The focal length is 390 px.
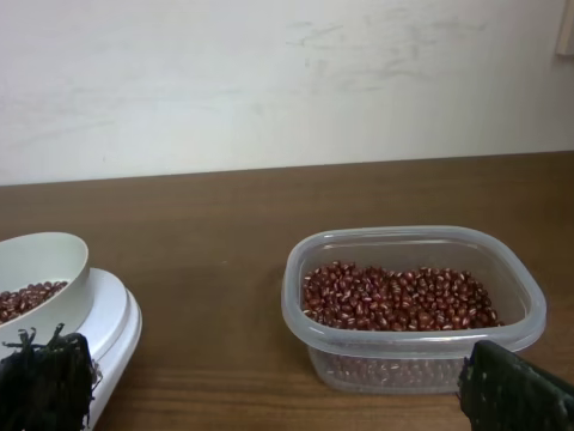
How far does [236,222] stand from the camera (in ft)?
1.61

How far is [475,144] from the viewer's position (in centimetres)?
59.5

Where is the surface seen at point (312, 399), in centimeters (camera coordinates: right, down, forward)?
(1.8, 12.8, 26.9)

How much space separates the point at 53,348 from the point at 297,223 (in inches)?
15.72

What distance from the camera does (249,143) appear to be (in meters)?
0.61

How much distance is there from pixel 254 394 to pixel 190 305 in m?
0.12

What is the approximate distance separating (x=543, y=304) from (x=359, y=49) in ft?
1.38

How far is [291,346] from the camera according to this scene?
0.31m

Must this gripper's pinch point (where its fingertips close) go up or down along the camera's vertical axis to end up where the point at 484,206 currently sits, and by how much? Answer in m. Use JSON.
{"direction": "up", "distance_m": 0.046}

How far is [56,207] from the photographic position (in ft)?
1.88

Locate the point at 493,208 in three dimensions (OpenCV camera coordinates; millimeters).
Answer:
(249, -8, 468)

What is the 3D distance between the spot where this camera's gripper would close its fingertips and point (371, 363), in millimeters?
168

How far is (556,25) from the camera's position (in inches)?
20.05

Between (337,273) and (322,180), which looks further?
(322,180)

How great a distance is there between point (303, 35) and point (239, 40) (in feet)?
0.29

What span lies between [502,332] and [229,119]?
1.583 feet

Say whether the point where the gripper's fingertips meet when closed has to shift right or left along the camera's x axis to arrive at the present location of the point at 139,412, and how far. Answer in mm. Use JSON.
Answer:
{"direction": "left", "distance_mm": 103}

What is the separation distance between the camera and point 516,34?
0.52m

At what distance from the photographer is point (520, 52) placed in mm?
527

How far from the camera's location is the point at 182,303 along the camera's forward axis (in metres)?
0.37

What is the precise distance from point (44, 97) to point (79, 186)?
0.473ft

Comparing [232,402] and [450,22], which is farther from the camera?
[450,22]

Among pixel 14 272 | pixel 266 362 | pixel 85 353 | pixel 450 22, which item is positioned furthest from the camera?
pixel 450 22

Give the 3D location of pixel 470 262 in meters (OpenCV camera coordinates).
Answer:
(0.142, 0.036, 0.300)

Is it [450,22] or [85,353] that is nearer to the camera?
[85,353]

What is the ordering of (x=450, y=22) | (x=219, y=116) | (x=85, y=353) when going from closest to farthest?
(x=85, y=353) < (x=450, y=22) < (x=219, y=116)

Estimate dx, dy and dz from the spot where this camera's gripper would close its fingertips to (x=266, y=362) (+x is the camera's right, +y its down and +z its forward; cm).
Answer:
(-1.5, 7.9, 20.5)
